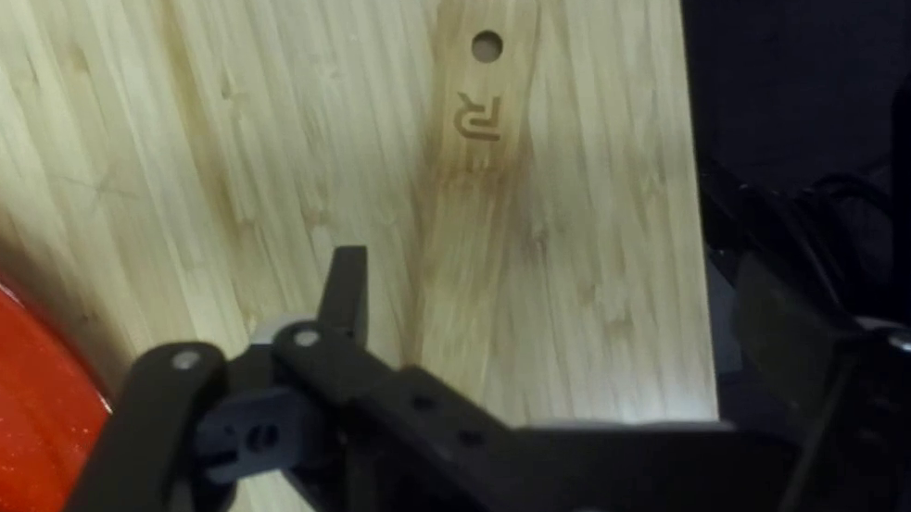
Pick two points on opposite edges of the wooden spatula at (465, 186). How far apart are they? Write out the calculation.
True span ≈ 2.4 cm
Edge pixels: (426, 183), (517, 191)
Apparent span = √((517 - 426)² + (191 - 183)²) = 91 px
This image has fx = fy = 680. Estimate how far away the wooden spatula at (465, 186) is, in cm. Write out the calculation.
Depth = focal length × true span / apparent span = 680 × 2.4 / 91 = 17.9 cm
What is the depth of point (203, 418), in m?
0.099
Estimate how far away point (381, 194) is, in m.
0.191
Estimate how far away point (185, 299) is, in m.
0.206
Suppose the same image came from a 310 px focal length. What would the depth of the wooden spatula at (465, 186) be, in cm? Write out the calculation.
Depth = focal length × true span / apparent span = 310 × 2.4 / 91 = 8.2 cm
